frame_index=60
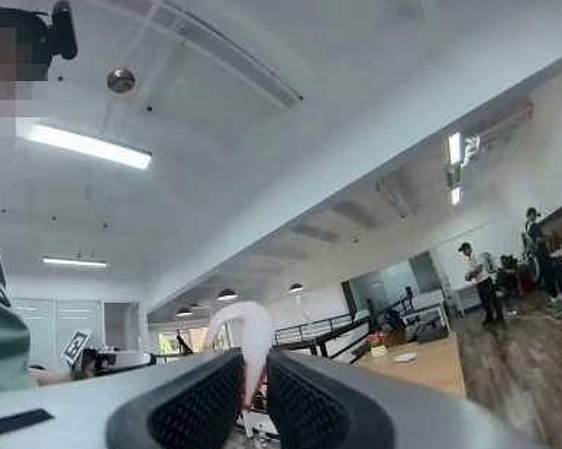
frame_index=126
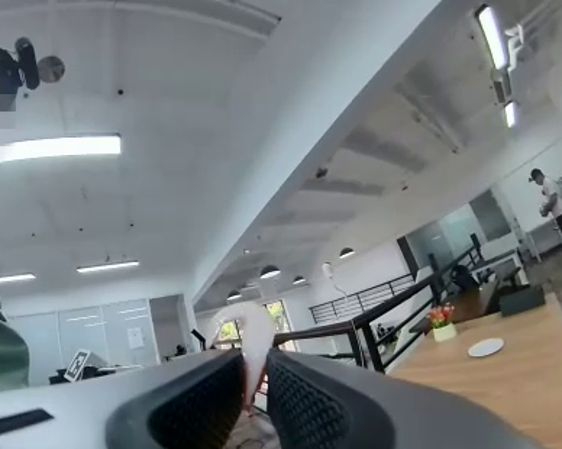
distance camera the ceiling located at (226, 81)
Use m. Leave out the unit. 2.26
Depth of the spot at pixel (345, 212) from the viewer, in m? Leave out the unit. 7.52
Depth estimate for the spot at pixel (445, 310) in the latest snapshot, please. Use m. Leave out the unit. 0.99
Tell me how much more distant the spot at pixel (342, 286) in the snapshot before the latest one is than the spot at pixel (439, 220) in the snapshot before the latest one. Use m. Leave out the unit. 1.88
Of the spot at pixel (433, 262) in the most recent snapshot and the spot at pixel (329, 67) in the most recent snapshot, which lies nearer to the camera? spot at pixel (329, 67) in the most recent snapshot
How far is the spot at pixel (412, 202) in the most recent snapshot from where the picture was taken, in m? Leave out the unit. 6.54
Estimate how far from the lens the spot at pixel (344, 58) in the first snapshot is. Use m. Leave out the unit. 2.03
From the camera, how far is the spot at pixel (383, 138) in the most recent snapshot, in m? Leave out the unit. 4.15
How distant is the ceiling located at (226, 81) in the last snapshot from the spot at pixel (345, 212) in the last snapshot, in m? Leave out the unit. 6.09
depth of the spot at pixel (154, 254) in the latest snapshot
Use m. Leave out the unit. 4.99
